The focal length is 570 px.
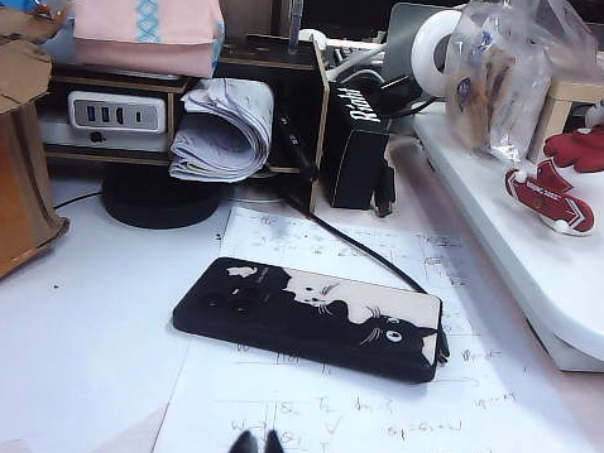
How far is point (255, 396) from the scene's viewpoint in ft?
1.068

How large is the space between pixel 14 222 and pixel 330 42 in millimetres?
611

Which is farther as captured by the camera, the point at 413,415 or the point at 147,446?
the point at 413,415

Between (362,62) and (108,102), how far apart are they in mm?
374

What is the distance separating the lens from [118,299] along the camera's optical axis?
392 millimetres

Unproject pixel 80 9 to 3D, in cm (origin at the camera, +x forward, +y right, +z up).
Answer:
(43.3, -16.6, 16.3)

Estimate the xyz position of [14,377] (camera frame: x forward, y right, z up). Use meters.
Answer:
(0.323, -0.158, -0.083)

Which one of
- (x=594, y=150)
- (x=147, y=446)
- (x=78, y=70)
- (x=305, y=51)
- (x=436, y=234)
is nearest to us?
(x=147, y=446)

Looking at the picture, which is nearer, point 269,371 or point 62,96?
point 269,371

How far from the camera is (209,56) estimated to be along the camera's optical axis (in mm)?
458

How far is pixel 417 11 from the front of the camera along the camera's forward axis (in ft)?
2.174

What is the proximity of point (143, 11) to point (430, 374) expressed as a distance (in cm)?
33.9

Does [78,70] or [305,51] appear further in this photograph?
[305,51]

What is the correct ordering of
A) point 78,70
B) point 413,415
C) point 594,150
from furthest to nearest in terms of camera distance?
1. point 78,70
2. point 594,150
3. point 413,415

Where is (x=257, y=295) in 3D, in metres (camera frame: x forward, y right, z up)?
(0.387, -0.030, -0.047)

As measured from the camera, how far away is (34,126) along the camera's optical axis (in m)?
0.387

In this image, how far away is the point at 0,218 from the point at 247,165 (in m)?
0.179

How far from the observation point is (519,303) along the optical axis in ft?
1.279

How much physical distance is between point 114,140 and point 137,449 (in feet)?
0.938

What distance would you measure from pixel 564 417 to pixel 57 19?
413 mm

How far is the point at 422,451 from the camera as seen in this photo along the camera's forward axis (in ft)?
0.998

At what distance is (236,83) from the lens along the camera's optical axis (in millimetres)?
503

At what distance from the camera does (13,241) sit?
389 millimetres
